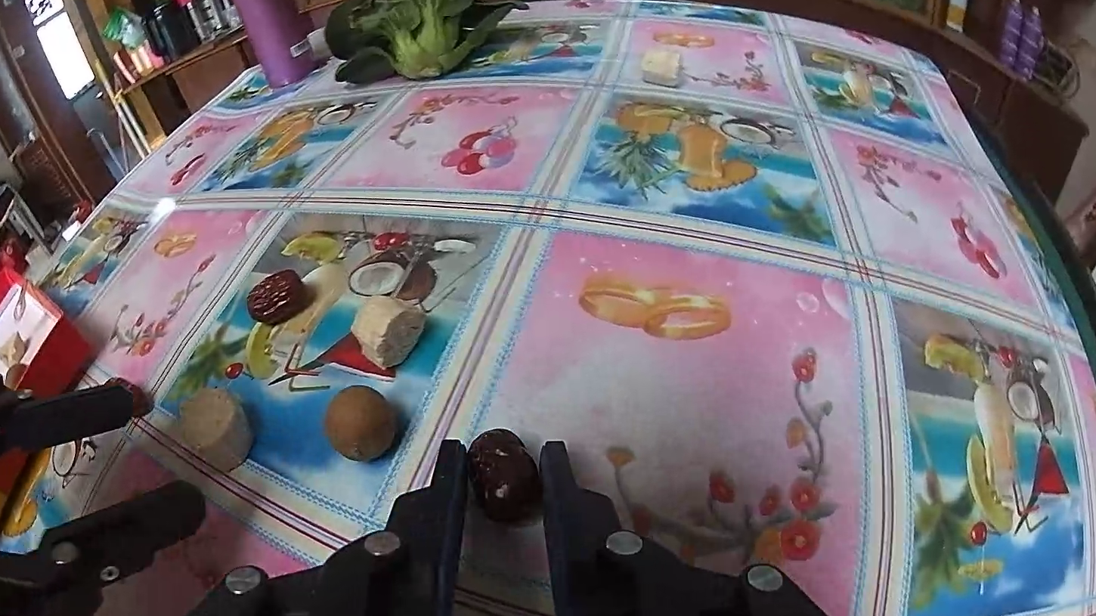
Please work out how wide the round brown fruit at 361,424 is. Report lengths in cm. Approx. 2.4 centimeters.
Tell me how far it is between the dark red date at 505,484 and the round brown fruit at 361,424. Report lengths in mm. Approx. 45 millimeters.
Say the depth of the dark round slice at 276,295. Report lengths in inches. Approx. 7.0 inches.
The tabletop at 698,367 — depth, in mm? Approx. 142 millimeters.
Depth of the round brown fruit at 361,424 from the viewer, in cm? Approx. 12.7 centimeters.
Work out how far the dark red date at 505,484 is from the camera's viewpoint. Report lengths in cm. Approx. 11.3 centimeters.
